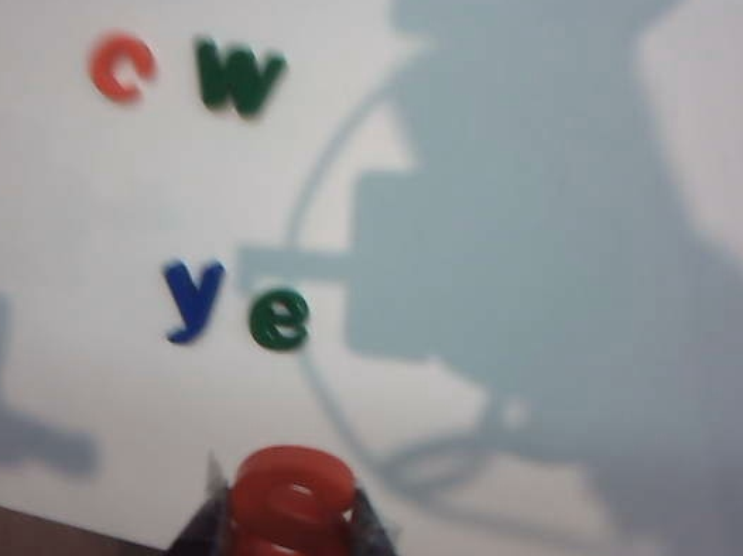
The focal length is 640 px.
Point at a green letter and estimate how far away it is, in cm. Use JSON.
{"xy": [277, 316], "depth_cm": 23.6}
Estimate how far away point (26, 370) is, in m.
0.270
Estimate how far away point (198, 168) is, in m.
0.236
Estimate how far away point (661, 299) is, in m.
0.204
